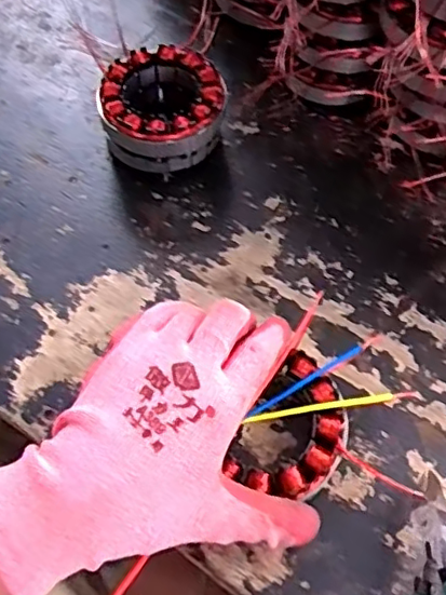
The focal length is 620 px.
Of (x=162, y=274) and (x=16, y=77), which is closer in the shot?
(x=162, y=274)

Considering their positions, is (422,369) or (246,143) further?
(246,143)

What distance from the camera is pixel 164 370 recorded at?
0.31m

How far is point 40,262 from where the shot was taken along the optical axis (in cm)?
42.5

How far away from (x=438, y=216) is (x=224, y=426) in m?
0.24

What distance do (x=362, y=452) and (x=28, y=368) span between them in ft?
0.67

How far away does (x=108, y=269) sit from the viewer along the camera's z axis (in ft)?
1.39

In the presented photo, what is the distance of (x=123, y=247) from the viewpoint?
433 millimetres

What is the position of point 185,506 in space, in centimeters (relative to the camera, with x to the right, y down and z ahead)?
(-1.6, 9.0, 29.2)

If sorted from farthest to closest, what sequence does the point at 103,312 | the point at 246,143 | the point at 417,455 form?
the point at 246,143, the point at 103,312, the point at 417,455

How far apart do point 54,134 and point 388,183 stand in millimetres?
258

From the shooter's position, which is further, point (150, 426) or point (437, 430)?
point (437, 430)

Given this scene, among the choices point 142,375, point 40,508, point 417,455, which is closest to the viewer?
point 40,508

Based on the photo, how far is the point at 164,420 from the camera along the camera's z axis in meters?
0.29

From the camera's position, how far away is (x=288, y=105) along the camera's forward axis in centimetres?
47.3

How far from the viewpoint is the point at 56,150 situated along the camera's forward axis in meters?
0.47

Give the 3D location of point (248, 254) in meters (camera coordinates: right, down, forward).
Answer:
(0.018, -0.031, 0.429)

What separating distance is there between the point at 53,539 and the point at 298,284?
21.9cm

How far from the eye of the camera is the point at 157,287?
41.7cm

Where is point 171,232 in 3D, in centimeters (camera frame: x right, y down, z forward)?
(-3.6, -4.7, 43.6)

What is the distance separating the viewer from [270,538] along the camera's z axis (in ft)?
1.06

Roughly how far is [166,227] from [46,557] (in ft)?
0.75

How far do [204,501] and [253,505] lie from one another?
3.0 centimetres
